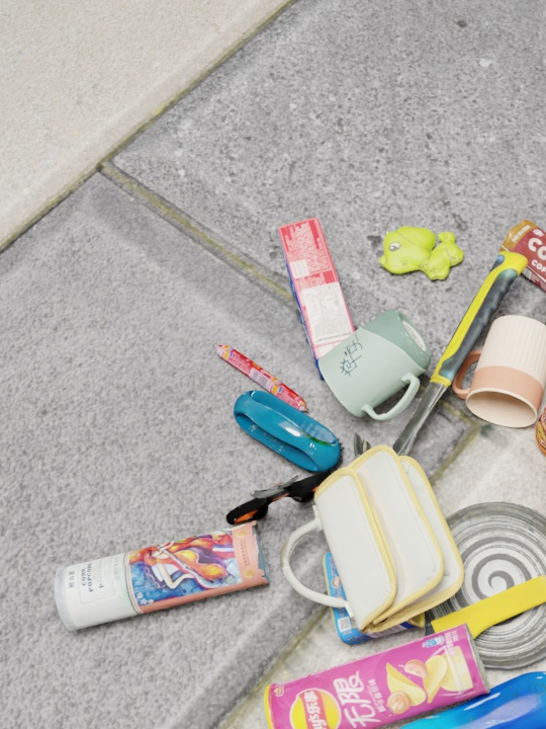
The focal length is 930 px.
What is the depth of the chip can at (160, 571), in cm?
99.2
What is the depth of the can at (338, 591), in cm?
96.9
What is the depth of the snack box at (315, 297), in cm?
115.4
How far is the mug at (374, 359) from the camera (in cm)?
103.8
